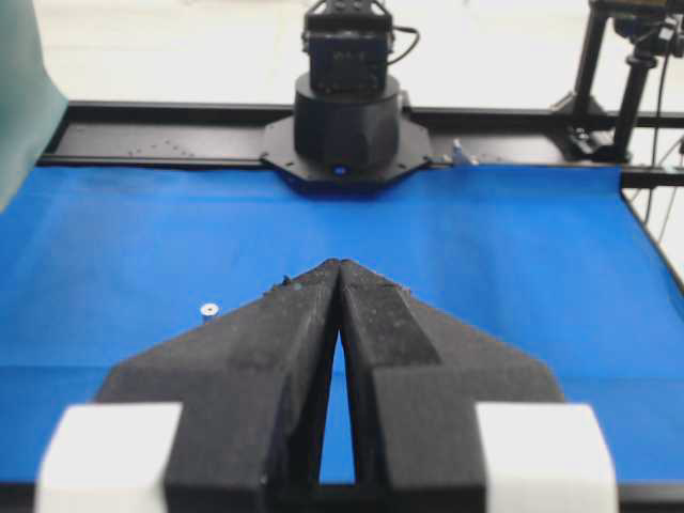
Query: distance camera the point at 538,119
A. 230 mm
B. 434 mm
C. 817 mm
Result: C.
